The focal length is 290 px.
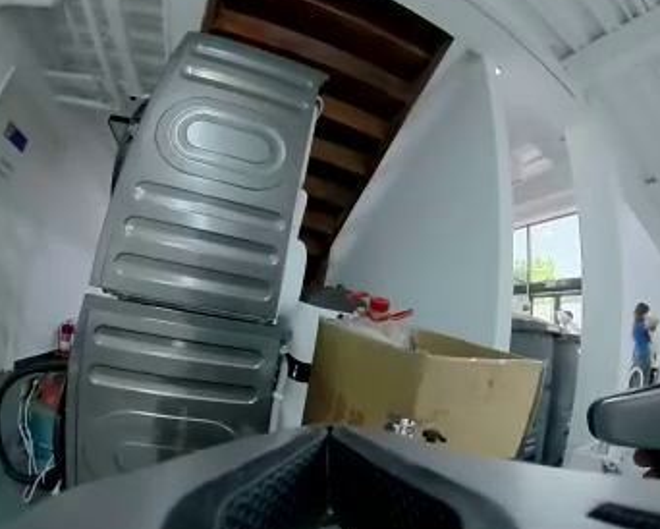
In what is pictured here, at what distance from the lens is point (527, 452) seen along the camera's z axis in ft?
3.742

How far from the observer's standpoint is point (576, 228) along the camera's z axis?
9.938ft

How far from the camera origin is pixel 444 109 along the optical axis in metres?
1.529

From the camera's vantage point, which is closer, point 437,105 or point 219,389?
point 219,389

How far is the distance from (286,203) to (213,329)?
14.98 inches

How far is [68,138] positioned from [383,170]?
9.069 feet

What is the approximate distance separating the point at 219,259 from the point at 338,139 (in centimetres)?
145.1

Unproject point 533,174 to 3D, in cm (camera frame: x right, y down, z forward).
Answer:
(192.8, -87.4, 240.7)

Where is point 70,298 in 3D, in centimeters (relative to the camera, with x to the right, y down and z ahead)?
(-258.4, 30.4, 231.7)

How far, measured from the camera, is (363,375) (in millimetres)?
702

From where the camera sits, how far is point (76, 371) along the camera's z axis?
0.518 m

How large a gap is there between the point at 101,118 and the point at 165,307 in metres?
2.813

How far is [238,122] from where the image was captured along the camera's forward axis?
2.474 ft

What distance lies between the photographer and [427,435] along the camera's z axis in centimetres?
50.1

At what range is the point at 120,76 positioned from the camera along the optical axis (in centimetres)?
166.5

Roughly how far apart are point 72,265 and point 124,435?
273.5 cm

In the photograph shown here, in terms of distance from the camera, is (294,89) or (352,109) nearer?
(294,89)

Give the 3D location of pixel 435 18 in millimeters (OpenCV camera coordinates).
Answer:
(516, -1221, 1166)

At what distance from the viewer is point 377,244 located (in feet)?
6.322

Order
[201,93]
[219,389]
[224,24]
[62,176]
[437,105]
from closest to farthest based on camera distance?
1. [219,389]
2. [201,93]
3. [224,24]
4. [437,105]
5. [62,176]

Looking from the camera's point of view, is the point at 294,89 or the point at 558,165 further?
the point at 558,165

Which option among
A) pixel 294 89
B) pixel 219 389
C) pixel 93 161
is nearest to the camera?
pixel 219 389

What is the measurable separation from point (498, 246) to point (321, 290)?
0.866 meters
